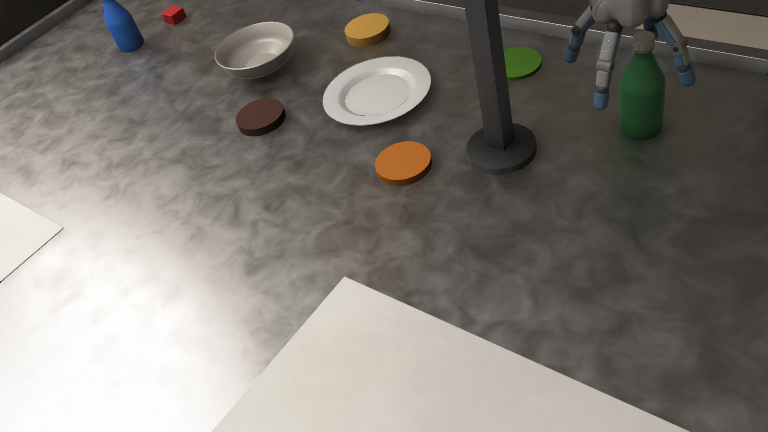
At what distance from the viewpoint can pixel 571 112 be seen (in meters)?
1.304

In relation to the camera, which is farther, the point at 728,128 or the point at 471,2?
the point at 728,128

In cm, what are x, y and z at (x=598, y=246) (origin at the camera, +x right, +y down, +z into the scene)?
(31.6, 4.5, 108.3)

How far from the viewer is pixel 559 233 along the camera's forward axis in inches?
43.96

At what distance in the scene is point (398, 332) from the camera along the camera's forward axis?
3.443 ft

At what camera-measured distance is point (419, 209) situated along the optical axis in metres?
1.218

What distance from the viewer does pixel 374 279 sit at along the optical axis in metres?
1.134

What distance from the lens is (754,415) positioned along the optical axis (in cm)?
86.0

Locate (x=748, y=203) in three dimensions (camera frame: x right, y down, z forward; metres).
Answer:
(0.534, -0.018, 1.078)

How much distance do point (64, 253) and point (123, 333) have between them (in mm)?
266

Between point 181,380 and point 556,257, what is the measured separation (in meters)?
0.581

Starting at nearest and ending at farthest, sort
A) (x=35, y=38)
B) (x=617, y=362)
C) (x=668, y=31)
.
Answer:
(x=617, y=362)
(x=668, y=31)
(x=35, y=38)

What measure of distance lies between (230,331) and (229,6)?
41.34 inches

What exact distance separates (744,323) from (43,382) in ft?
3.327

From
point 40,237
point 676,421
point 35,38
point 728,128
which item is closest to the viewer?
point 676,421

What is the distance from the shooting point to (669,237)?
1066 mm

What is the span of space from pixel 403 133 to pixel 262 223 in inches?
12.24

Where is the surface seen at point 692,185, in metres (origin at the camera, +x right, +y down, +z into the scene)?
(0.472, -0.047, 1.125)

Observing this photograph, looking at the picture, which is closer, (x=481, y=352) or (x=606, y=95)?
(x=481, y=352)

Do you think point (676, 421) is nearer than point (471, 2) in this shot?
Yes

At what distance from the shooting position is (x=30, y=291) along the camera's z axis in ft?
4.227

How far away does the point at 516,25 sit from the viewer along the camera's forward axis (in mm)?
1514

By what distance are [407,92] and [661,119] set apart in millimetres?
483
